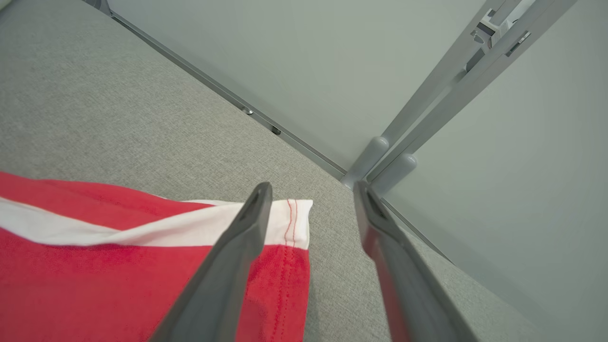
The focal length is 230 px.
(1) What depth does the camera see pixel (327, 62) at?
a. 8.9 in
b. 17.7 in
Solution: b. 17.7 in
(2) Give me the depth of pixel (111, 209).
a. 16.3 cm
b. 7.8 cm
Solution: a. 16.3 cm
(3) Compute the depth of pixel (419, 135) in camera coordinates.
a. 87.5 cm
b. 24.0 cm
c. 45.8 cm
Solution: c. 45.8 cm
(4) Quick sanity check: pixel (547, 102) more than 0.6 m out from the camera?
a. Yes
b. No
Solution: b. No
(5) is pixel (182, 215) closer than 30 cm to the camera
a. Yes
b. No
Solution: a. Yes
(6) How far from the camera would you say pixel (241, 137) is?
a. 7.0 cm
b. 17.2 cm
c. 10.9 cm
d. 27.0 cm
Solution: d. 27.0 cm
